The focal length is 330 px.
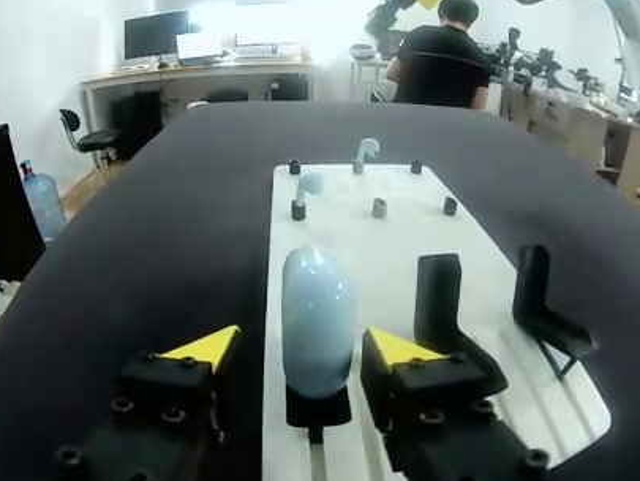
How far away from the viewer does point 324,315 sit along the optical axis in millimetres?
92

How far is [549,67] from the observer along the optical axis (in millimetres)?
1440

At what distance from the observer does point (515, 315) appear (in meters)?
0.15

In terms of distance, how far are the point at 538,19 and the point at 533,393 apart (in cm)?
320.5

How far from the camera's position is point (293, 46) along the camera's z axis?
2005 mm

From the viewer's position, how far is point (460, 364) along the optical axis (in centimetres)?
8.2

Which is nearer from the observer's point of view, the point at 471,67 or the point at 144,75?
the point at 471,67

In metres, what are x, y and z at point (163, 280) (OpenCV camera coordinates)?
(-0.093, 0.026, 0.183)

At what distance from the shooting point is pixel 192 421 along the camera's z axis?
65 mm

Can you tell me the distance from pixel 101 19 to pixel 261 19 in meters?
1.23

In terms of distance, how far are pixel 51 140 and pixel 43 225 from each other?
27.66 inches

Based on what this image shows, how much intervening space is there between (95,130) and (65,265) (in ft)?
7.61

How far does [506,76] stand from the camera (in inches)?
66.39

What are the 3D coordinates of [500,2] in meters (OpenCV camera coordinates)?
(1.529, -1.876, 1.901)

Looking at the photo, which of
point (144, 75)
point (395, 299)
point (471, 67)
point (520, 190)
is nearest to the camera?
point (395, 299)

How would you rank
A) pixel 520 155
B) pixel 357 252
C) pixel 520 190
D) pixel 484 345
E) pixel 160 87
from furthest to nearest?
pixel 160 87
pixel 520 155
pixel 520 190
pixel 357 252
pixel 484 345

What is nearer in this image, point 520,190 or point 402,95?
point 520,190

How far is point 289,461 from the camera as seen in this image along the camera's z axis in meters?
0.10

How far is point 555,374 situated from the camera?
4.87 inches

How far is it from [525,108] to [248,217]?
2040mm

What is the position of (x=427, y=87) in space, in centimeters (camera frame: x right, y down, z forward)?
(47.4, -64.4, 127.4)

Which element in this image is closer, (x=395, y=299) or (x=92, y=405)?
(x=92, y=405)

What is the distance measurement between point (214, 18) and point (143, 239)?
234.3 cm
